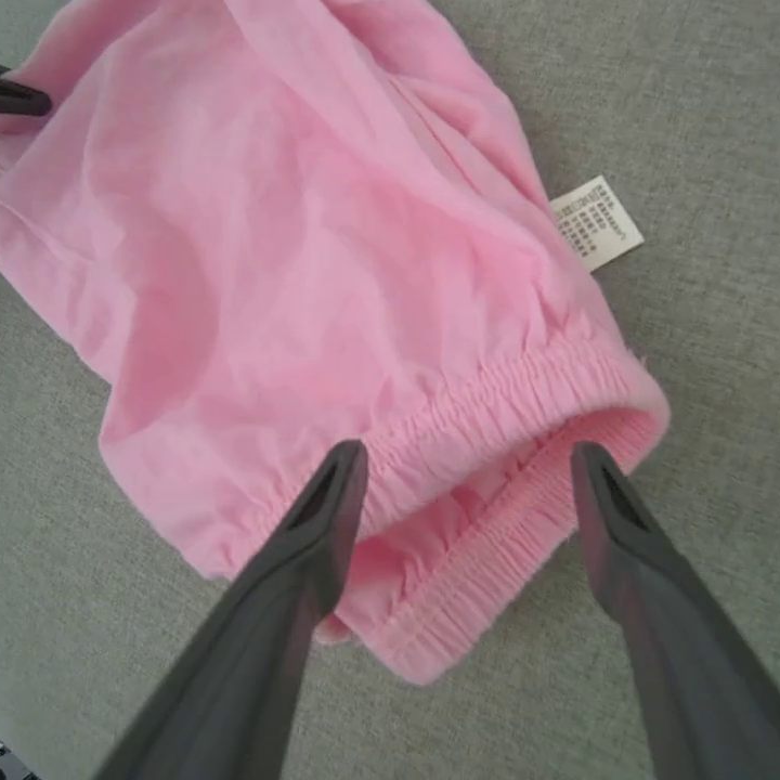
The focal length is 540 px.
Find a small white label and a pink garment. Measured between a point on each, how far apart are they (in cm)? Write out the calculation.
Small white label: pixel (598, 223), depth ≈ 16.0 cm
Pink garment: pixel (299, 272), depth ≈ 16.9 cm
Offset in the image plane ≈ 9.3 cm
Depth offset = 16.9 - 16.0 = 0.9 cm
Straight-line distance = √(offset in the image plane² + depth offset²) = √(9.3² + 0.9²) = 9.3 cm
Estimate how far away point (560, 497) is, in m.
0.131
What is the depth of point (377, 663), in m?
0.165
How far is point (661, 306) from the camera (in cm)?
15.3
